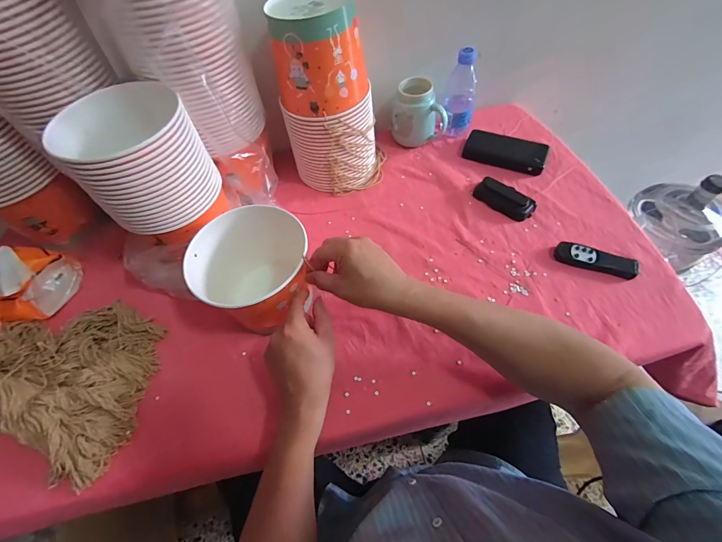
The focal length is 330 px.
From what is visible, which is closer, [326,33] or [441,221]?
[326,33]

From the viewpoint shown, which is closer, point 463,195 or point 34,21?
point 34,21

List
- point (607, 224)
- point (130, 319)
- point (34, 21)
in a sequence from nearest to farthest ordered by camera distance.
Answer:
1. point (34, 21)
2. point (130, 319)
3. point (607, 224)

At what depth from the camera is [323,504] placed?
566 millimetres

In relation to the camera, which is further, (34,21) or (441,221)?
(441,221)

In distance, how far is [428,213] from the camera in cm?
63.1

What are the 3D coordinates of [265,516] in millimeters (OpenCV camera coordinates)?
(-102, 259, 347)

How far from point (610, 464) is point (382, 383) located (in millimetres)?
255

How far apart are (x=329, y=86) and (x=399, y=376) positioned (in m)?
0.447

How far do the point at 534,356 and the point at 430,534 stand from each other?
0.709 ft

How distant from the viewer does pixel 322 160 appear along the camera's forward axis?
2.034 feet

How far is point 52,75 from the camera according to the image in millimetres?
409

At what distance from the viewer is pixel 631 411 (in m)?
0.318

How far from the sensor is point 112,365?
0.465 metres

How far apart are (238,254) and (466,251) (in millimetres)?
375

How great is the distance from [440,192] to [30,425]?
0.725 metres

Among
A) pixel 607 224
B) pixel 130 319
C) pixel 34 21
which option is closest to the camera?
pixel 34 21

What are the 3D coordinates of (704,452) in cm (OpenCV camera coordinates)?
(27.7, 14.6, 27.4)

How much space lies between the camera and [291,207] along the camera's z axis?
653 mm

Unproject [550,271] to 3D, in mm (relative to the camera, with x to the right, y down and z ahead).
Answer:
(307, 0, 544)

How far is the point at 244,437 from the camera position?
0.438 metres

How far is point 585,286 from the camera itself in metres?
0.530

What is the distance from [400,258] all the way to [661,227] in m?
0.988
